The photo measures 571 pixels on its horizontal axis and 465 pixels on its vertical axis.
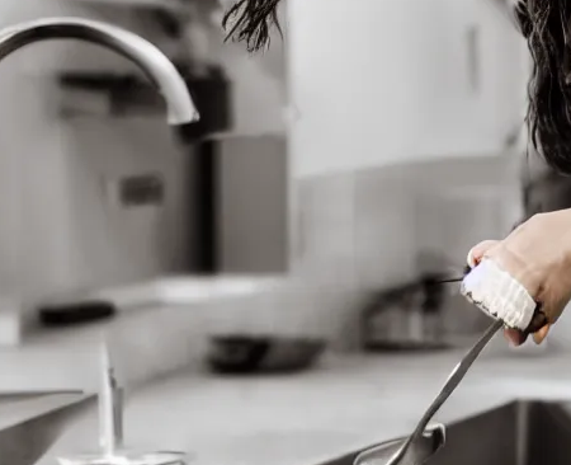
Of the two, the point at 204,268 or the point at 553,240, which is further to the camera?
the point at 204,268

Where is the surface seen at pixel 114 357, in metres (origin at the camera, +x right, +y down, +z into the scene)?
(-0.18, 0.13, 1.36)

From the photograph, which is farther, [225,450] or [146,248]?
[146,248]

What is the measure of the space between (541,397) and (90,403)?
0.45m

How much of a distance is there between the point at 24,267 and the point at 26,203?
0.06 metres

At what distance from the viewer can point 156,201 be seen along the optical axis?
1.42 meters

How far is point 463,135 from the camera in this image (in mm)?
1436

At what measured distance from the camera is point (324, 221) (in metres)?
1.47

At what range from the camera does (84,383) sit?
4.14 ft

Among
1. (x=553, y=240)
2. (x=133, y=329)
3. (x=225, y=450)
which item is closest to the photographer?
(x=553, y=240)

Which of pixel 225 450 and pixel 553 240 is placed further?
pixel 225 450

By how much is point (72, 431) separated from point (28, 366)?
0.10 meters

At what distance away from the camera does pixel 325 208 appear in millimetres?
1470

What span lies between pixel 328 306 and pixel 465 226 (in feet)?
0.60

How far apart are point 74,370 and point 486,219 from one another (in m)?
0.48

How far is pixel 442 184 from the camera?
1448mm

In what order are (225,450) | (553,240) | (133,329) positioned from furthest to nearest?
(133,329), (225,450), (553,240)

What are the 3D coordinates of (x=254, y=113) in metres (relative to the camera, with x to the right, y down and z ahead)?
(-0.03, -0.13, 1.44)

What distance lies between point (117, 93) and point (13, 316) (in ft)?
0.85

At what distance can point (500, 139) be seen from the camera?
1.42 metres

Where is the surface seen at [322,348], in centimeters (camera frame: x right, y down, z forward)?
(4, 13, 147)

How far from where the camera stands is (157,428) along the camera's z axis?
4.07 feet

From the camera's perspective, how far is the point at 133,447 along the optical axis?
118 cm
